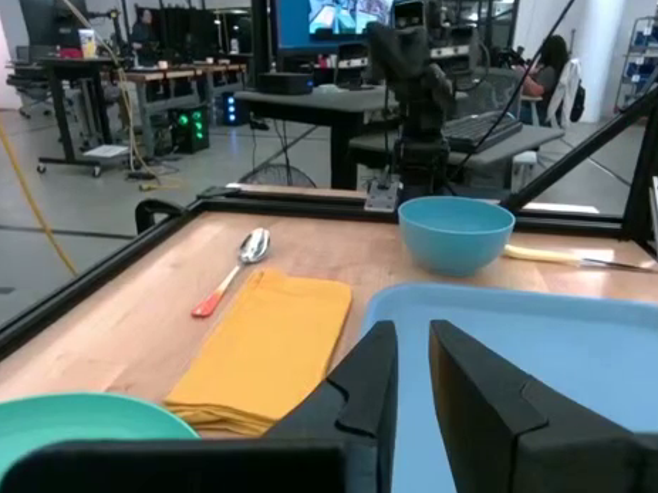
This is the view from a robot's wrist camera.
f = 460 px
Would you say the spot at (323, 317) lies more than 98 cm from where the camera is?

No.

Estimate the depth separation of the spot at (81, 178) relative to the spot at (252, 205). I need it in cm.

355.2 cm.

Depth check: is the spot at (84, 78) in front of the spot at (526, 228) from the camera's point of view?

No.

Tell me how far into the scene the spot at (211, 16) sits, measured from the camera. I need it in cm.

478.3 cm.

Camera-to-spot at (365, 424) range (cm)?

6.1 cm.

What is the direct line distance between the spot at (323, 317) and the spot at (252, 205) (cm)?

40.0 cm.

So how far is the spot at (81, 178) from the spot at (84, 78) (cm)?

100.4 cm.

